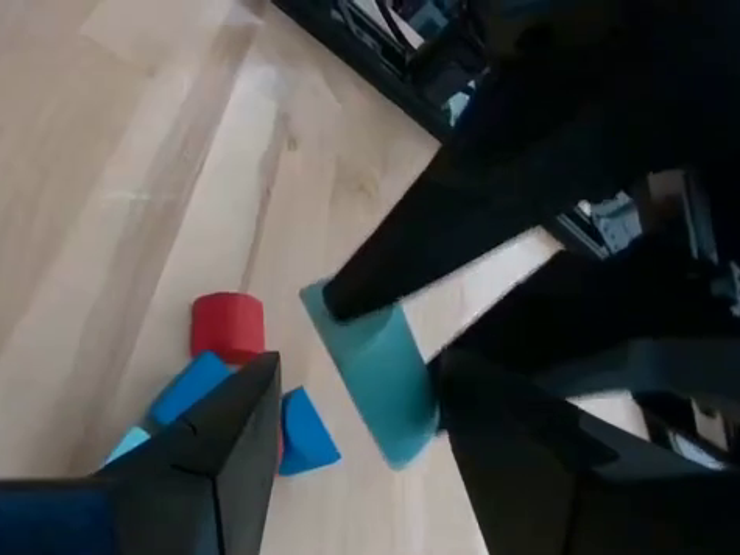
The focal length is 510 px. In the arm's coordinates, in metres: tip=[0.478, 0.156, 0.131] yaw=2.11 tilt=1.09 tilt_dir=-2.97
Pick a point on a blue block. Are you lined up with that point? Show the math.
Blue block: at (309, 446)
Spot straight below the gripper: (355, 368)
Offset right in the picture ≈ 0.064 m, after correcting for the viewing angle (in raw pixels, the point is left of the landing spot)
Offset up in the picture ≈ 0.023 m, after correcting for the viewing angle (in raw pixels, the point is below the landing spot)
Picture right, in the arm's axes = (cos(yaw), sin(yaw)) = (cos(2.11), sin(2.11)) = (-0.513, 0.858)
Picture up, in the arm's axes = (-sin(yaw), cos(yaw)) = (-0.858, -0.513)
Move = offset right * picture right + offset up * picture up = 0.064 * (-0.513, 0.858) + 0.023 * (-0.858, -0.513) = (-0.053, 0.043) m
Target = tip + move = (0.478, 0.156) + (-0.053, 0.043) = (0.425, 0.199) m
Length of the move = sqrt((-0.053)^2 + 0.043^2) = 0.068 m
Lined up (within 0.02 m)? 0.068 >= 0.02, so no
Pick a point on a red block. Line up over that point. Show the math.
Red block: at (229, 328)
Spot straight below the gripper: (355, 368)
Offset right in the picture ≈ 0.023 m, after correcting for the viewing angle (in raw pixels, the point is left of the landing spot)
Offset up in the picture ≈ 0.073 m
Picture right, in the arm's axes = (cos(yaw), sin(yaw)) = (cos(2.11), sin(2.11)) = (-0.513, 0.858)
Picture up, in the arm's axes = (-sin(yaw), cos(yaw)) = (-0.858, -0.513)
Move = offset right * picture right + offset up * picture up = 0.023 * (-0.513, 0.858) + 0.073 * (-0.858, -0.513) = (-0.074, -0.018) m
Target = tip + move = (0.478, 0.156) + (-0.074, -0.018) = (0.404, 0.138) m
Length of the move = sqrt((-0.074)^2 + (-0.018)^2) = 0.076 m
Lined up already (within 0.02 m)? 0.076 >= 0.02, so no
